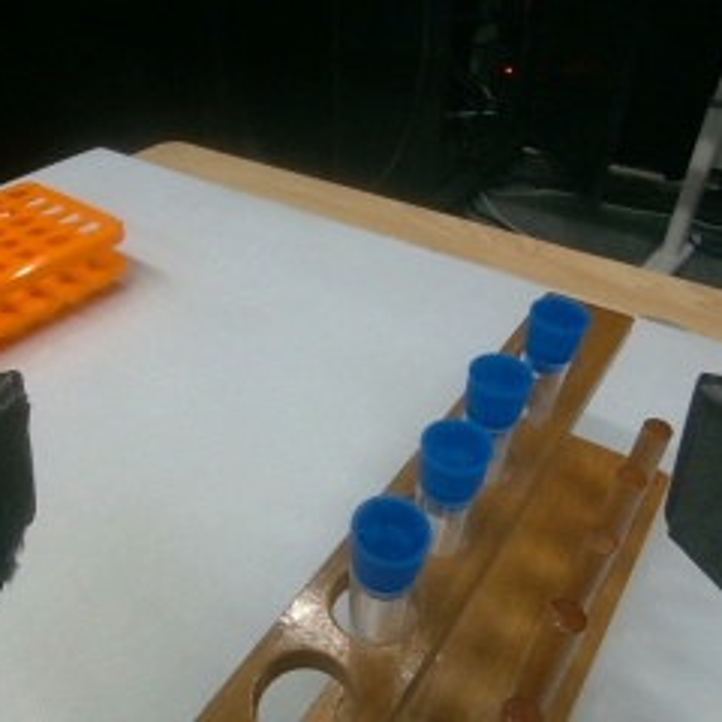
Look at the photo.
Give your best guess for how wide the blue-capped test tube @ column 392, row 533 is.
1.3 cm
